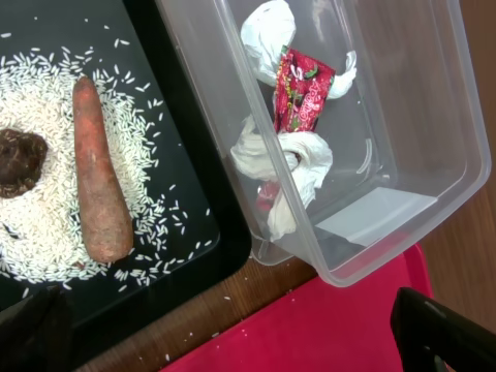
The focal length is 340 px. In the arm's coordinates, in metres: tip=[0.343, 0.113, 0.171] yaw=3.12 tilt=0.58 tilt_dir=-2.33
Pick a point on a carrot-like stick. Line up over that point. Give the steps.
Carrot-like stick: pixel (99, 171)
Where the gripper would land: (136, 222)
Offset right in the picture ≈ -0.027 m
Offset up in the picture ≈ 0.039 m
Picture right, in the arm's axes = (cos(yaw), sin(yaw)) = (cos(3.12), sin(3.12)) = (-1.000, 0.022)
Picture up, in the arm's axes = (-sin(yaw), cos(yaw)) = (-0.022, -1.000)
Move = offset right × picture right + offset up × picture up = -0.027 × (-1.000, 0.022) + 0.039 × (-0.022, -1.000) = (0.026, -0.040) m
Goal = tip + move = (0.343, 0.113) + (0.026, -0.040) = (0.369, 0.073) m
Distance to move = √(0.026² + (-0.040)²) = 0.048 m
Lined up already (within 0.02 m)? 0.048 ≥ 0.02, so no
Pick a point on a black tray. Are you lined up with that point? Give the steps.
Black tray: pixel (180, 124)
Where the gripper would land: (136, 222)
Offset right in the picture ≈ 0.032 m
Offset up in the picture ≈ 0.077 m
Picture right, in the arm's axes = (cos(yaw), sin(yaw)) = (cos(3.12), sin(3.12)) = (-1.000, 0.022)
Picture up, in the arm's axes = (-sin(yaw), cos(yaw)) = (-0.022, -1.000)
Move = offset right × picture right + offset up × picture up = 0.032 × (-1.000, 0.022) + 0.077 × (-0.022, -1.000) = (-0.034, -0.076) m
Goal = tip + move = (0.343, 0.113) + (-0.034, -0.076) = (0.309, 0.037) m
Distance to move = √((-0.034)² + (-0.076)²) = 0.083 m
Lined up (within 0.02 m)? 0.083 ≥ 0.02, so no
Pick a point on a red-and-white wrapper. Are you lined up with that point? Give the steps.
Red-and-white wrapper: pixel (303, 91)
Where the gripper would land: (136, 222)
Offset right in the picture ≈ 0.131 m
Offset up in the picture ≈ 0.108 m
Picture right, in the arm's axes = (cos(yaw), sin(yaw)) = (cos(3.12), sin(3.12)) = (-1.000, 0.022)
Picture up, in the arm's axes = (-sin(yaw), cos(yaw)) = (-0.022, -1.000)
Move = offset right × picture right + offset up × picture up = 0.131 × (-1.000, 0.022) + 0.108 × (-0.022, -1.000) = (-0.133, -0.105) m
Goal = tip + move = (0.343, 0.113) + (-0.133, -0.105) = (0.210, 0.008) m
Distance to move = √((-0.133)² + (-0.105)²) = 0.169 m
Lined up (within 0.02 m)? 0.169 ≥ 0.02, so no
